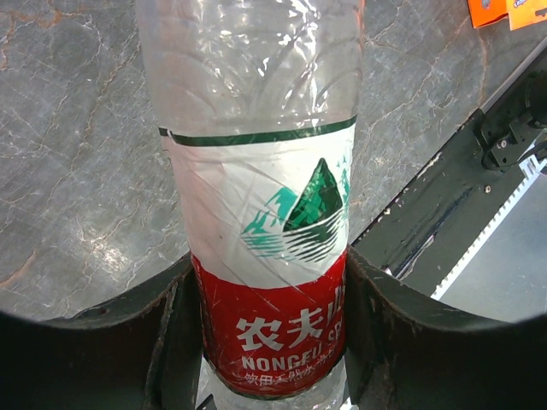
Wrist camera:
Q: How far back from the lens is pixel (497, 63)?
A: Roughly 39 centimeters
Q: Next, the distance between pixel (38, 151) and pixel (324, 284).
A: Roughly 24 centimeters
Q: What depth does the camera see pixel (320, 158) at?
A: Roughly 8 centimeters
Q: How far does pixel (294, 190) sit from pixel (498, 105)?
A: Roughly 41 centimeters
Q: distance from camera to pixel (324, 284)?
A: Roughly 10 centimeters
